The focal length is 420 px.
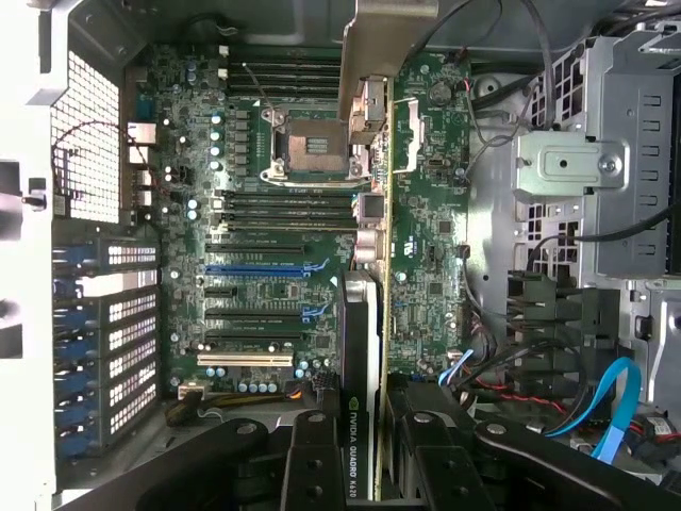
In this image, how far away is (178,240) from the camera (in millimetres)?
387

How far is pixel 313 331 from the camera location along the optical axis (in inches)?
15.53

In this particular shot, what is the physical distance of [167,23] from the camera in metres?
0.349

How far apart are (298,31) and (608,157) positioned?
0.905ft

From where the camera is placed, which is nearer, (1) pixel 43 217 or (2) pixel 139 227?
(1) pixel 43 217

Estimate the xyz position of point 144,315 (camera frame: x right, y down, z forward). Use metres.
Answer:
(-0.164, 0.046, 0.351)

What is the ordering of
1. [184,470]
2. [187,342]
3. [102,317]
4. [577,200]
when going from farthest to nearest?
[187,342]
[577,200]
[102,317]
[184,470]

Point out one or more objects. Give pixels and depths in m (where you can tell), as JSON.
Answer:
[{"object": "CPU socket", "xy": [316, 144], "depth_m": 0.387}, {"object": "gpu", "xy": [420, 212], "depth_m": 0.395}, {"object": "silver end bracket", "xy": [382, 42]}, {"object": "black cooler block", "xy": [360, 394], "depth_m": 0.138}, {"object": "drive cage", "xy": [596, 160], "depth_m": 0.321}, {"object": "blue cable", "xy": [630, 400]}]

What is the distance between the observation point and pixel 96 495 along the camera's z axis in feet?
0.245

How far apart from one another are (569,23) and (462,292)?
0.242m

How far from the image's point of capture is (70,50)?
0.268 m

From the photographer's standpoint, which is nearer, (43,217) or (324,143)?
(43,217)

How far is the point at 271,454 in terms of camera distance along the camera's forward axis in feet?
0.331

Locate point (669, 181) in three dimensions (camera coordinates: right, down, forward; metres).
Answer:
(0.264, -0.063, 0.331)

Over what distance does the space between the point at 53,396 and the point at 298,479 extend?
0.230 m

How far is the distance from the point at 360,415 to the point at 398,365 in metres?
0.270

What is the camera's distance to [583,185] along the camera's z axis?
32.1 centimetres

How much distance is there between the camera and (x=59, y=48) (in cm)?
24.8
